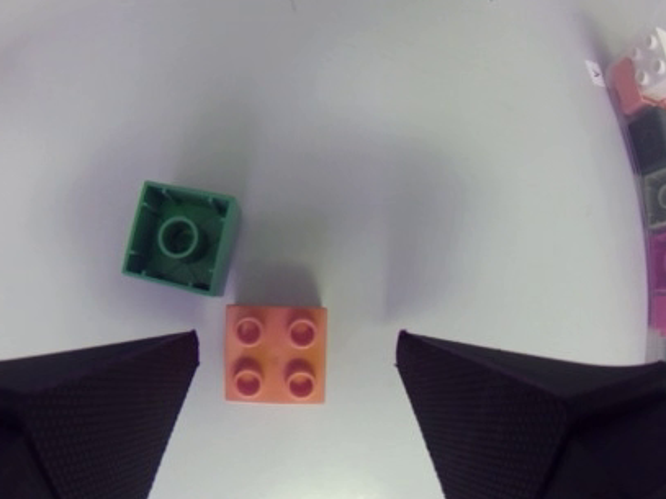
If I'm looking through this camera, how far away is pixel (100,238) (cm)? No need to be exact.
Maybe 12 centimetres.

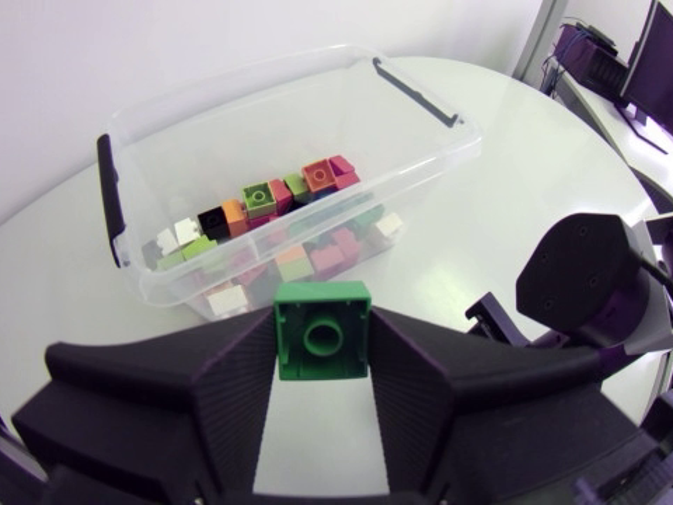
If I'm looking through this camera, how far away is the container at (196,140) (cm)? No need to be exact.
Maybe 27 centimetres.

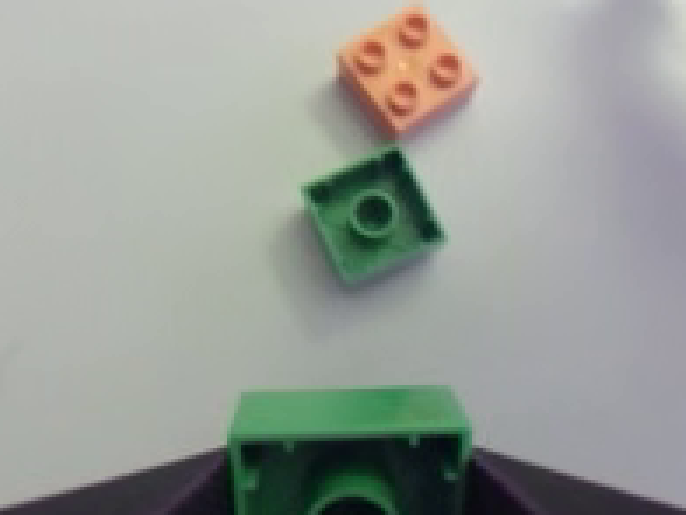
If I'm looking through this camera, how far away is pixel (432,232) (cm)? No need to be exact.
Maybe 23 centimetres.

